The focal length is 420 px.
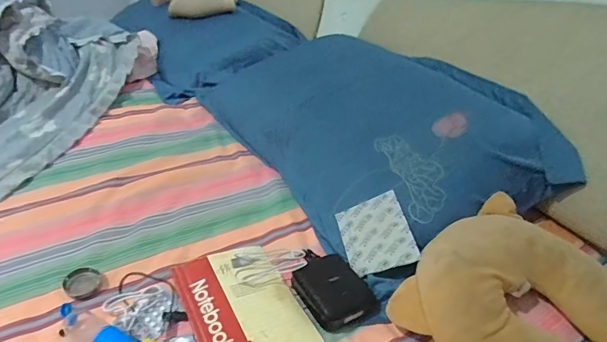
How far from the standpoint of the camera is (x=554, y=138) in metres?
0.691

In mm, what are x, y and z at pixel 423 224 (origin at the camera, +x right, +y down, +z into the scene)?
(179, 80, 628)

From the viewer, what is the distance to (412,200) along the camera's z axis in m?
0.648

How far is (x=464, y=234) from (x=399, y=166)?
0.154m

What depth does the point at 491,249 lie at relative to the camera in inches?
22.77

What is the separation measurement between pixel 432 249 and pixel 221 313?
287 mm

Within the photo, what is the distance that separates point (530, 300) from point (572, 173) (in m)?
0.227

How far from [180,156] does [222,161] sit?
0.289ft

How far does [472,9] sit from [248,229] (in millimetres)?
629

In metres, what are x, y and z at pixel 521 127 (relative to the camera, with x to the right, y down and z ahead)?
(0.369, -0.074, 0.711)

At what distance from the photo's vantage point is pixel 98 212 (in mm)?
720

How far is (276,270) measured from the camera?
1.977ft

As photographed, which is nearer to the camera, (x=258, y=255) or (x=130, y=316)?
(x=130, y=316)

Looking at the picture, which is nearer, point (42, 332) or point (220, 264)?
point (42, 332)

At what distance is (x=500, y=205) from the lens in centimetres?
65.2

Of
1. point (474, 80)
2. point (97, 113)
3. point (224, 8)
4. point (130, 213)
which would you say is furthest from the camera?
point (224, 8)

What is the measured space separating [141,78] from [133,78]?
20mm

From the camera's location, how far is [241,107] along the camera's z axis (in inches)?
37.19

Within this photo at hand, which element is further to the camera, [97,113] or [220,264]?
[97,113]

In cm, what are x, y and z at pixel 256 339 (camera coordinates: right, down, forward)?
(-5.6, 20.1, 50.1)

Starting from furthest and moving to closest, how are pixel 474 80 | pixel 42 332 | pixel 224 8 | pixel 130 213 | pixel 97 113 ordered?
pixel 224 8 → pixel 97 113 → pixel 474 80 → pixel 130 213 → pixel 42 332

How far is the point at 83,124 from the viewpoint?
869 millimetres

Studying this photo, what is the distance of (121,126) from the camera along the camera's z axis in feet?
3.008
